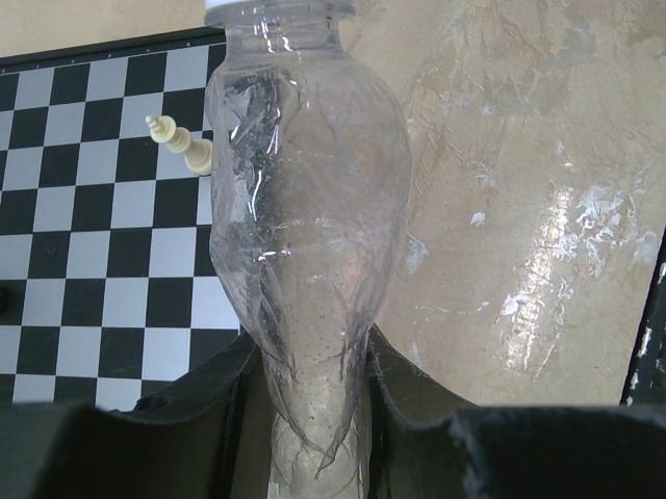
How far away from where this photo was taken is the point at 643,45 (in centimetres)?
26.4

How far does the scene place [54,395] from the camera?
0.29 m

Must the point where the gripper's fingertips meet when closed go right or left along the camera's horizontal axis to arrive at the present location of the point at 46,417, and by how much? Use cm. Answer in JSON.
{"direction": "left", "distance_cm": 1.6}

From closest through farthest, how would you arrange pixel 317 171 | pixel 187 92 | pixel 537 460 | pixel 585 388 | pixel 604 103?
pixel 537 460, pixel 317 171, pixel 585 388, pixel 604 103, pixel 187 92

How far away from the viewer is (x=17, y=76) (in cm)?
34.3

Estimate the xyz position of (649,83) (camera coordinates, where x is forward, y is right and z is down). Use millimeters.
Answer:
(260, 201, -109)

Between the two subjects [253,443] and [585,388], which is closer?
[253,443]

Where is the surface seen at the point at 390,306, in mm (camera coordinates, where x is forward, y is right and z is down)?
(270, 34, 35)

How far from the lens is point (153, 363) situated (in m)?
0.28

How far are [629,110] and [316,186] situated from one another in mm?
276

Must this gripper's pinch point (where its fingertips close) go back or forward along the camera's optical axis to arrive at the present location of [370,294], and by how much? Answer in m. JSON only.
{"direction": "back", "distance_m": 0.062}

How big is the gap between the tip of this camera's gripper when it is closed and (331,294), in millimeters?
70

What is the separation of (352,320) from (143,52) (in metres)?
0.33

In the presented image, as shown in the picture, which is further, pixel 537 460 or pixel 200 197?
pixel 200 197

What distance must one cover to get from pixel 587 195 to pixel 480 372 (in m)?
0.13

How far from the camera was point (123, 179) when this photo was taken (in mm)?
304

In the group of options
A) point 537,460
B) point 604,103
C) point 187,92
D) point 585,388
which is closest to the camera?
point 537,460

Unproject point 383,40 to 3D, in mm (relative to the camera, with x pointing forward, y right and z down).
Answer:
(302, 33, -159)

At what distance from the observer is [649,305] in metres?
0.24

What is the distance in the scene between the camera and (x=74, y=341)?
0.29 metres

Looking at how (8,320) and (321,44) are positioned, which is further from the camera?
(8,320)

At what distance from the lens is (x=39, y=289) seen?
0.30 meters

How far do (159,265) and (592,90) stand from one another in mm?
318

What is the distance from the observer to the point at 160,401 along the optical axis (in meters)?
0.07

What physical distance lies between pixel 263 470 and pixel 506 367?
0.644ft

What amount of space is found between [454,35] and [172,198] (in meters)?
0.24

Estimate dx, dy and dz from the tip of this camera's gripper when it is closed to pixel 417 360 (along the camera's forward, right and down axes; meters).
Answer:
(0.113, 0.059, 0.045)
